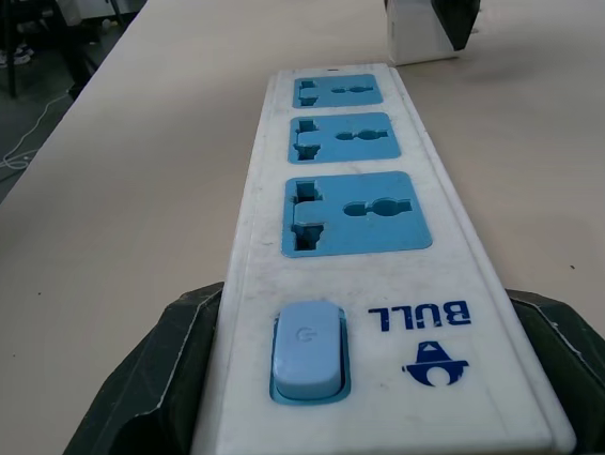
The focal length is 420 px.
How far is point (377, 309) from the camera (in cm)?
7.4
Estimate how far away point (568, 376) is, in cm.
6.4
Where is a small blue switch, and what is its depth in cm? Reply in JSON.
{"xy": [306, 359], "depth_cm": 6.5}
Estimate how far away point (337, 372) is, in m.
0.06
